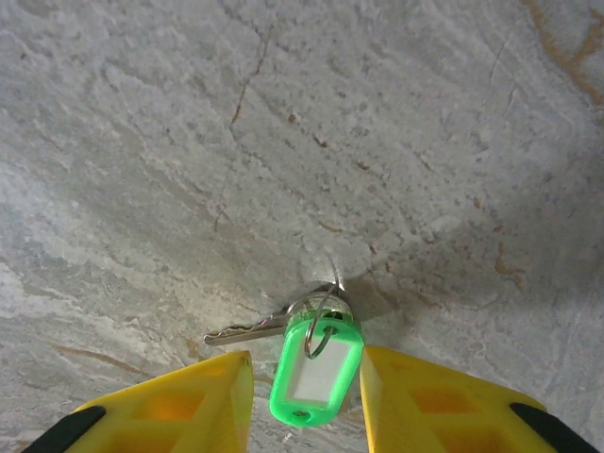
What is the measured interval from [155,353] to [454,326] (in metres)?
0.087

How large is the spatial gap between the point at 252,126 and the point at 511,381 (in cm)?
10.9

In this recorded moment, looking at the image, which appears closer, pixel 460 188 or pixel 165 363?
pixel 460 188

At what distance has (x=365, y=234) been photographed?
9.0 cm

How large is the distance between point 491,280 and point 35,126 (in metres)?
0.114

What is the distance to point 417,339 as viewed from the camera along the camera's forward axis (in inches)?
4.15

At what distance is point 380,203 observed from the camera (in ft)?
0.282

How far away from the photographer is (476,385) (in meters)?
0.070

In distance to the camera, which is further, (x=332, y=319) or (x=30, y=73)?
(x=332, y=319)

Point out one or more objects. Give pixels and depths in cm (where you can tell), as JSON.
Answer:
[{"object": "green tag", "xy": [311, 380], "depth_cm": 11.1}, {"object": "keyring", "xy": [320, 306]}]

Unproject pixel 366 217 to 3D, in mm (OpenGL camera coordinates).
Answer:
(15, 2, -88)

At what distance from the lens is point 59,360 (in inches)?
4.32

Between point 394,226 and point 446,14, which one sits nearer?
point 446,14

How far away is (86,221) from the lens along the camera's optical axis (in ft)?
0.289

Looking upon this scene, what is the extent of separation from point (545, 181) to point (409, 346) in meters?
0.057

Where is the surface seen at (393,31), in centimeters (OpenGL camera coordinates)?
(1.7, 3.7, -6.9)

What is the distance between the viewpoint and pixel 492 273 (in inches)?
3.73

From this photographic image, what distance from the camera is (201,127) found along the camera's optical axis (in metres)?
0.078
